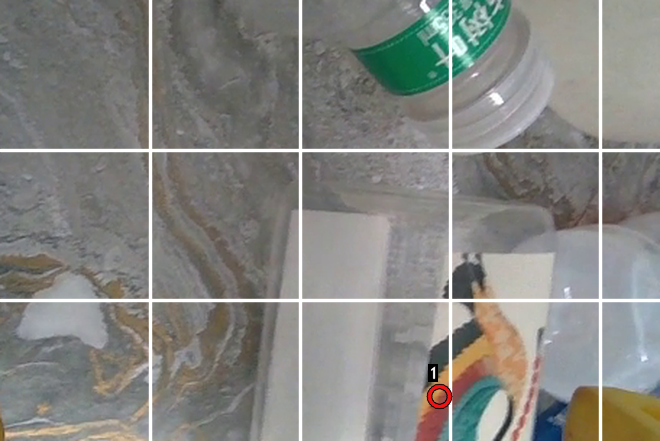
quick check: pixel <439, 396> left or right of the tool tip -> right
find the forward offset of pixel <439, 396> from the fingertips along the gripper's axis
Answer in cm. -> 1.9 cm
